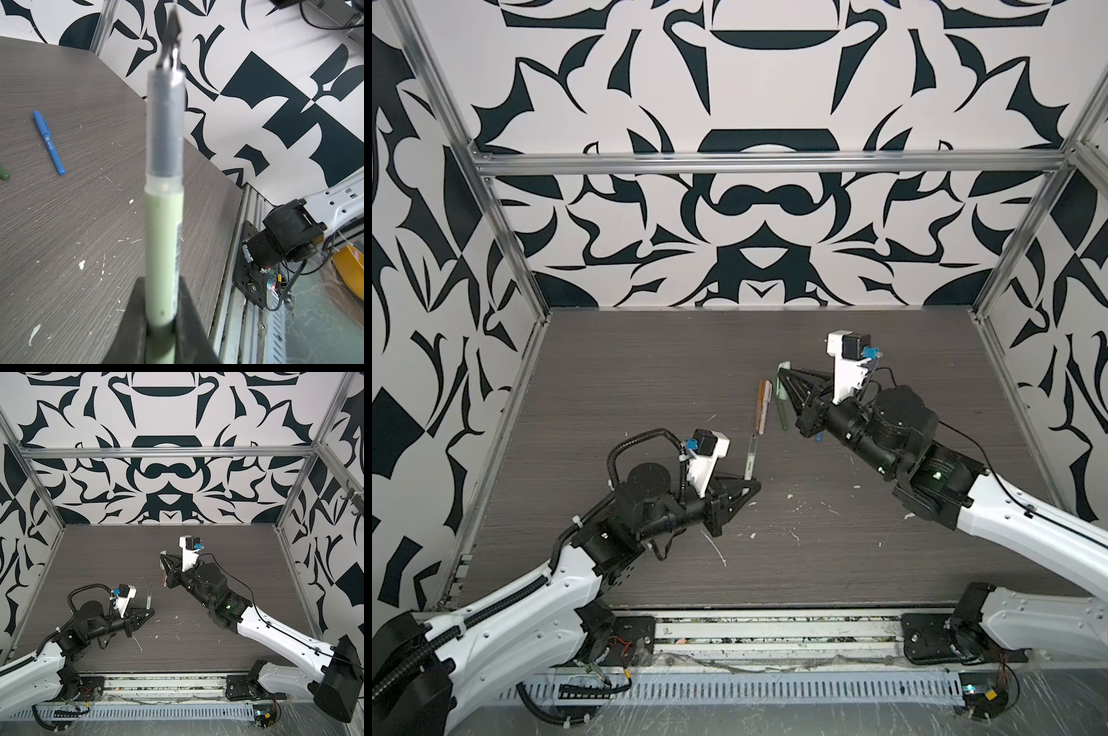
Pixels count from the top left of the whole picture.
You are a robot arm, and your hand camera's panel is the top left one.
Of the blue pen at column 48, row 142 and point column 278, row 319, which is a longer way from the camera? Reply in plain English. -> Looking at the blue pen at column 48, row 142 and point column 278, row 319, the one further back is point column 278, row 319.
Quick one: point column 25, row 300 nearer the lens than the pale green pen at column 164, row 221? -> no
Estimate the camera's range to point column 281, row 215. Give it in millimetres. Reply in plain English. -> Point column 281, row 215 appears at a camera distance of 406 mm.
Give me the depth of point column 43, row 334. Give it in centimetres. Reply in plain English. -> From the viewpoint of this photo, point column 43, row 334 is 18.8 cm away.
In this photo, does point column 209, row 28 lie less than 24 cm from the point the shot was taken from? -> no
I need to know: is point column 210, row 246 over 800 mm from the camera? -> no
